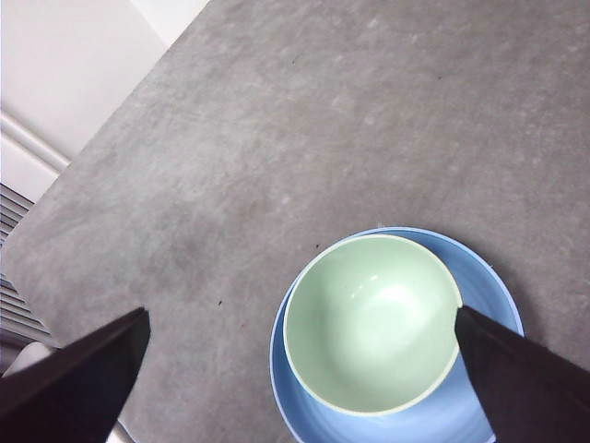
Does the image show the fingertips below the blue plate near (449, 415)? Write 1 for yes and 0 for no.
0.

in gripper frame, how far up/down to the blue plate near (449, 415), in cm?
Down: 17.2 centimetres.

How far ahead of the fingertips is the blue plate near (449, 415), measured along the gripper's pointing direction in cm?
12.9 centimetres.

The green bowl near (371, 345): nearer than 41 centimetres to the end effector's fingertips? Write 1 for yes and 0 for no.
1

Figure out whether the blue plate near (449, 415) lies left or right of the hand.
Right.

